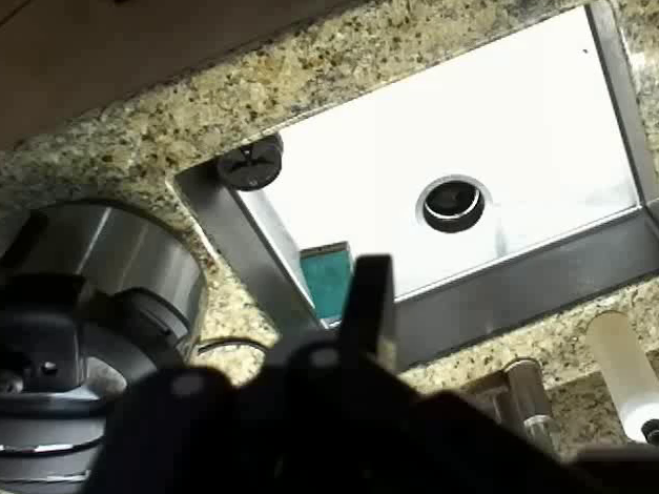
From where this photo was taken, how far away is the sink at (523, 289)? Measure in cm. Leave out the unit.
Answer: 106.9
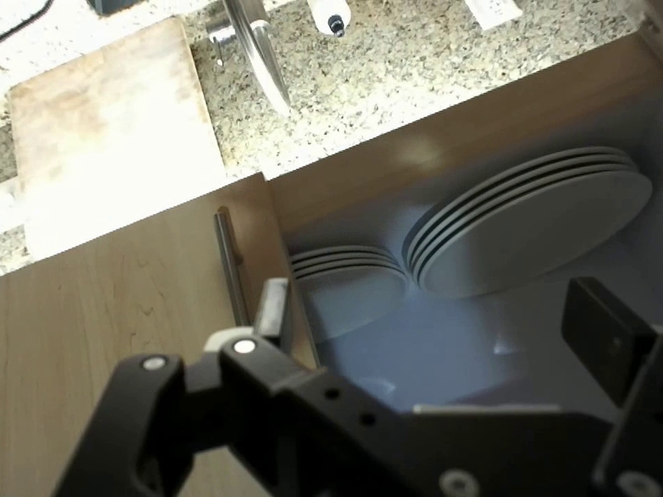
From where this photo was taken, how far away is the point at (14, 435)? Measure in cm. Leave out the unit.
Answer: 46.3
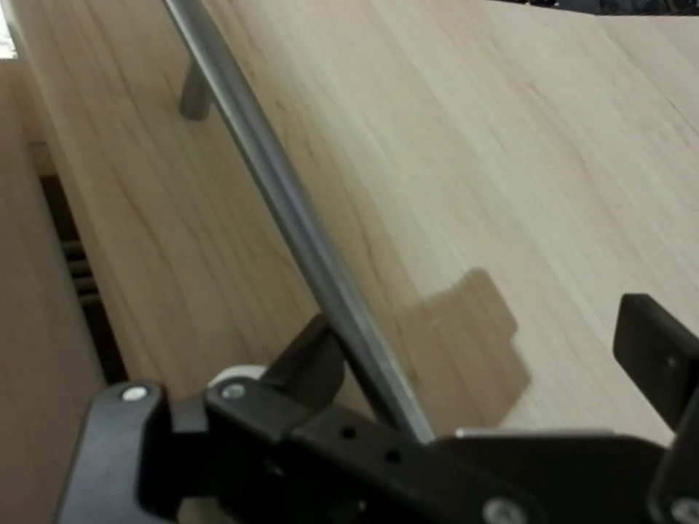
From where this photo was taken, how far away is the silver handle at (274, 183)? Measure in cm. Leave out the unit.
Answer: 14.9
